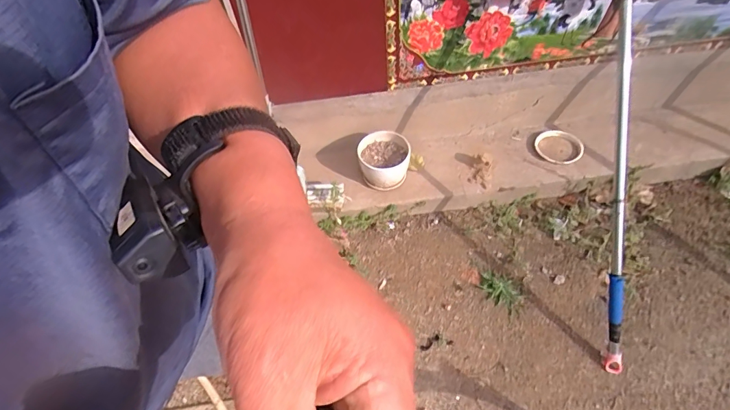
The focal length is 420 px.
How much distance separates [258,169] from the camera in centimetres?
20.4

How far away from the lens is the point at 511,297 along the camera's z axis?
1185mm

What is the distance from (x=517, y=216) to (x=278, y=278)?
128.2 cm

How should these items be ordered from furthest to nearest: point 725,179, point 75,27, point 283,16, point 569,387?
point 283,16 → point 725,179 → point 569,387 → point 75,27

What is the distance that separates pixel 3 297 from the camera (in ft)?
0.63

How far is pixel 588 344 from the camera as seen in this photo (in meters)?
1.07

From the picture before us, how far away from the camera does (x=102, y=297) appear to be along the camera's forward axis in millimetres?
214

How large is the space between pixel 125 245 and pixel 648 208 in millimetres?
1410

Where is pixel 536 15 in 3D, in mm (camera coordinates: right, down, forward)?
(458, -505, 1105)

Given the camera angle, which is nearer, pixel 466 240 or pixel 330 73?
pixel 466 240

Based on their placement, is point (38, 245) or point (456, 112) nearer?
point (38, 245)

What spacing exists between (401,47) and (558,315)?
2.861ft

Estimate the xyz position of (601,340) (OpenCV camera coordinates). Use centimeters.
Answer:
(61.0, 35.0, 107.2)

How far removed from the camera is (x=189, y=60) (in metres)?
0.25

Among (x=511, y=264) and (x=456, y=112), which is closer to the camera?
(x=511, y=264)

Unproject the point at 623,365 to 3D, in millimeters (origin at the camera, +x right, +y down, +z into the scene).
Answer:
(632, 394, 1016)

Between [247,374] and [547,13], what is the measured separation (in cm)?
121.4

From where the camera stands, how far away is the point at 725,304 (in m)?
1.07

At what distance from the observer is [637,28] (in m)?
1.10

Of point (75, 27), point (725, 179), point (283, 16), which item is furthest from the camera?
point (283, 16)

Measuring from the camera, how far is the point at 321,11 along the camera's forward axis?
55.18 inches

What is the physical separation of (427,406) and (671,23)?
1.18 meters

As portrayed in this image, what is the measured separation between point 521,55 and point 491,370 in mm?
879
